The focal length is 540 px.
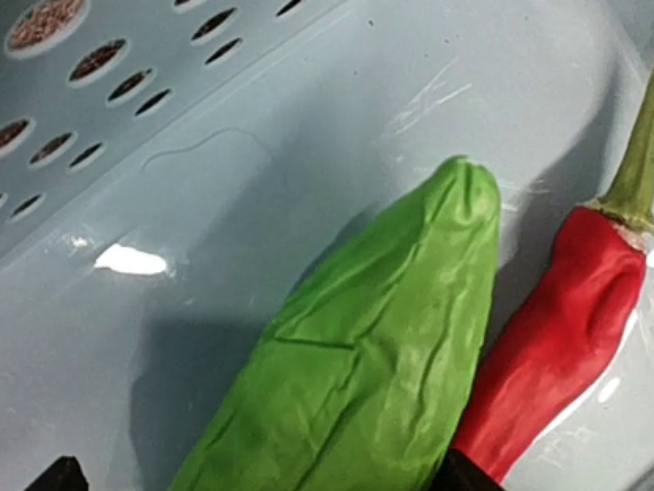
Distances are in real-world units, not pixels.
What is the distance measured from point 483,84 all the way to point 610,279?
0.05m

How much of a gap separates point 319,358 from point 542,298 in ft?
0.18

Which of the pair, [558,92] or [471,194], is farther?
[558,92]

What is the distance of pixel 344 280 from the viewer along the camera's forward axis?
9.0 centimetres

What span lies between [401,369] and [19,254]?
82 mm

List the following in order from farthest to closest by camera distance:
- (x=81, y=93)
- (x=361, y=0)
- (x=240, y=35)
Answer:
(x=361, y=0) → (x=240, y=35) → (x=81, y=93)

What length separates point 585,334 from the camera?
10.8cm

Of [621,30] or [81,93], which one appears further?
[621,30]

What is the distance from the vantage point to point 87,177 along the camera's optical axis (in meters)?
0.10

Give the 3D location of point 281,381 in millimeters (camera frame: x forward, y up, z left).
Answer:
(88, -23, 7)

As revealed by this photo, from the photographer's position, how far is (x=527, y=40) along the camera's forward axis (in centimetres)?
11.4

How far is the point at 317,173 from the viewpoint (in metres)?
0.11

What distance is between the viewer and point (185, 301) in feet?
0.36

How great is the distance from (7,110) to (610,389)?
0.485ft

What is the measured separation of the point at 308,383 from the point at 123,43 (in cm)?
5.8

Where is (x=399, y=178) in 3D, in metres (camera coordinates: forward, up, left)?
(0.114, 0.014, -0.016)

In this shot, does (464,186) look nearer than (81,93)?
No

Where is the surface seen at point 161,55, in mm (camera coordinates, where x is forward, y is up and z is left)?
(68, 26, 22)

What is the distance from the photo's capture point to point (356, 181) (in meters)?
0.11

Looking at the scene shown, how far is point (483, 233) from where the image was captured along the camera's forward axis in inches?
3.38

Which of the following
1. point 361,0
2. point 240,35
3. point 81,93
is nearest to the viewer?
point 81,93

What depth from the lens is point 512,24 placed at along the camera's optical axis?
0.370ft

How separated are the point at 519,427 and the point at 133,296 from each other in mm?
88
